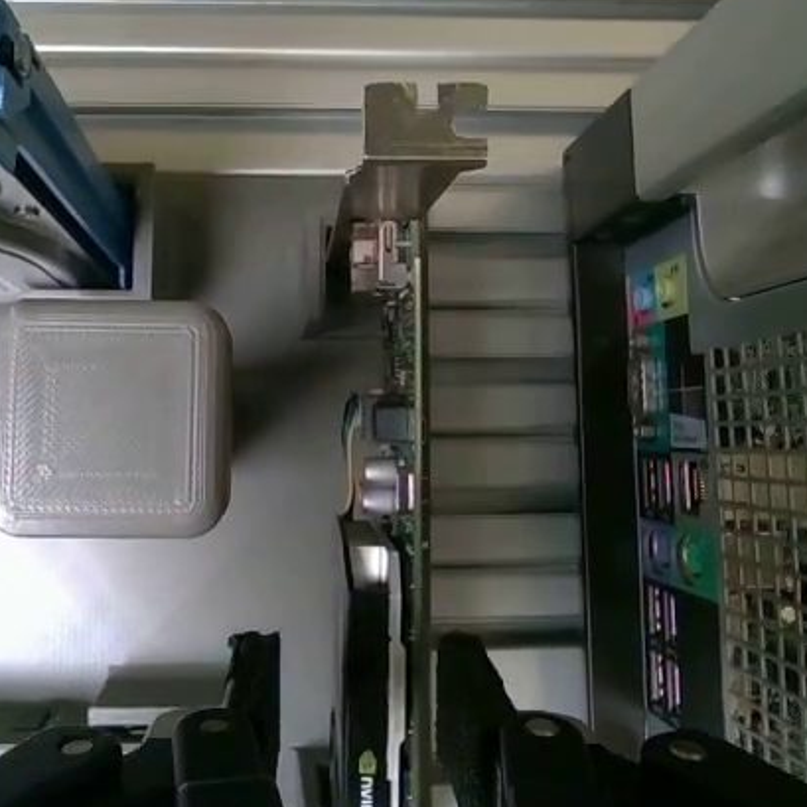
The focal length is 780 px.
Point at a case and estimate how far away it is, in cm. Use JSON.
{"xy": [770, 83], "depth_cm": 14.0}
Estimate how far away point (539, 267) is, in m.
0.245
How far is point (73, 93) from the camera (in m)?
0.247
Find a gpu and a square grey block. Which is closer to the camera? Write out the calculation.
Gpu: pixel (401, 379), depth ≈ 17.0 cm
Square grey block: pixel (105, 417), depth ≈ 9.1 cm
Depths: 9.1 < 17.0
Closer: square grey block
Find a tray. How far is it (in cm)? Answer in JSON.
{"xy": [277, 573], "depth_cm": 22.9}
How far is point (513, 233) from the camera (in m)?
0.246
